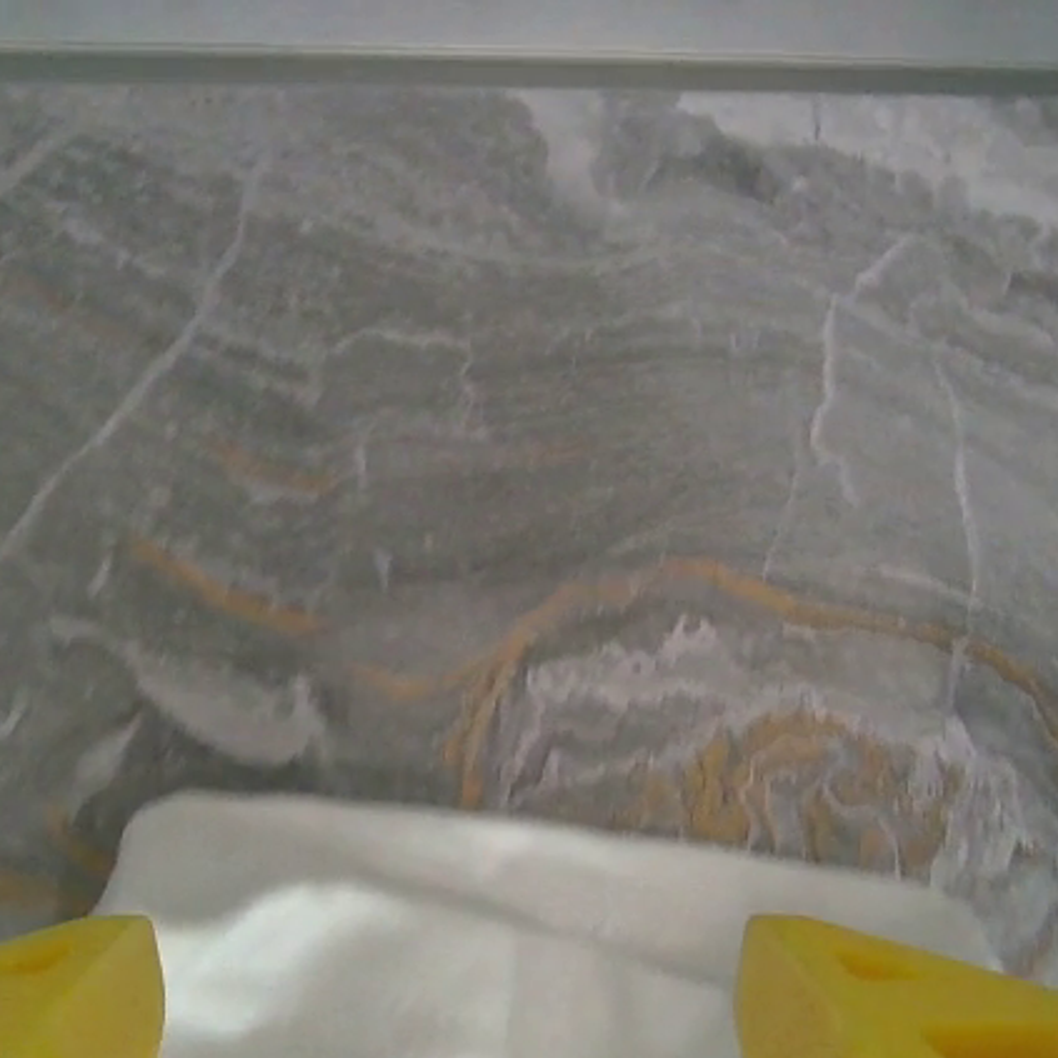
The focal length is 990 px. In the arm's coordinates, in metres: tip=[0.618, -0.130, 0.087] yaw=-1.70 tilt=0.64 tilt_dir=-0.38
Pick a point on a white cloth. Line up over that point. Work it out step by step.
White cloth: pixel (431, 1006)
Where the gripper would land: (383, 900)
Gap right in the image ≈ 0.008 m
Gap up in the image ≈ -0.016 m
Image right, in the arm's axes = (cos(yaw), sin(yaw)) = (cos(-1.70), sin(-1.70)) = (-0.129, -0.992)
Image up, in the arm's axes = (-sin(yaw), cos(yaw)) = (0.992, -0.129)
Move = gap right * image right + gap up * image up = 0.008 * (-0.129, -0.992) + (-0.016) * (0.992, -0.129) = (-0.017, -0.006) m
Goal = tip + move = (0.618, -0.130) + (-0.017, -0.006) = (0.601, -0.136) m
Distance to move = sqrt((-0.017)^2 + (-0.006)^2) = 0.018 m
Lined up already (within 0.02 m)? 0.018 < 0.02, so yes
